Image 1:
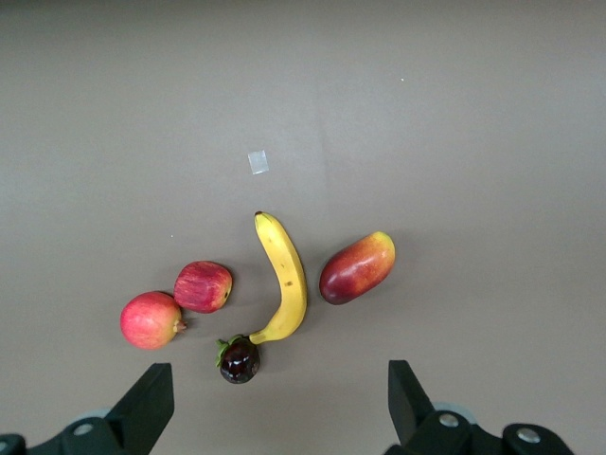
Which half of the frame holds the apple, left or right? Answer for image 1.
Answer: Left
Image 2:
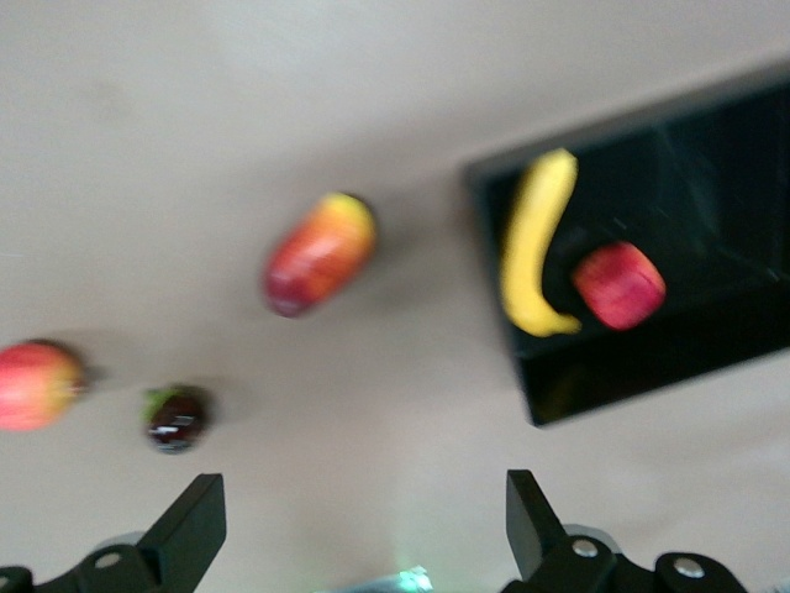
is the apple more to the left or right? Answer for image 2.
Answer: Right
